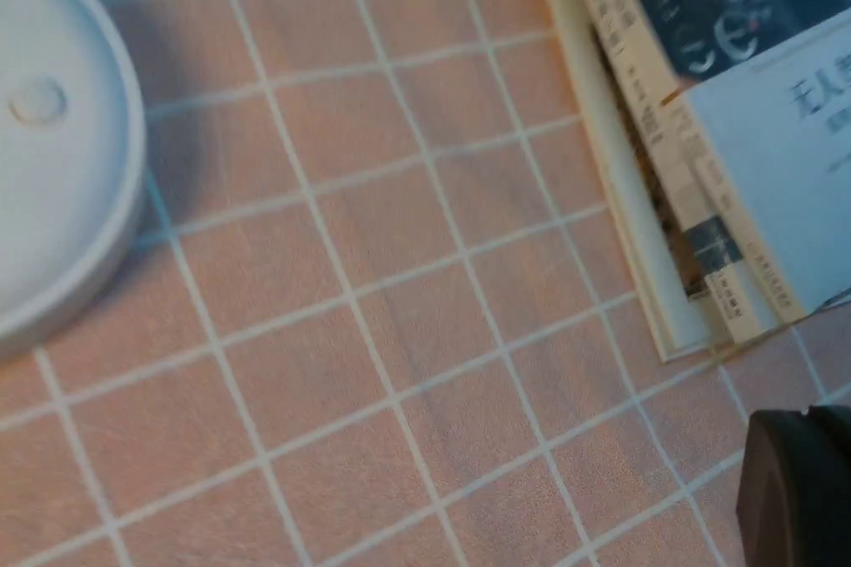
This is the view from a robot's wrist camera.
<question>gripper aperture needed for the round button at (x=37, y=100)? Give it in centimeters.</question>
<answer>1.4 centimeters.</answer>
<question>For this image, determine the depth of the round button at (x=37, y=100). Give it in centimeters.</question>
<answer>20.8 centimeters.</answer>
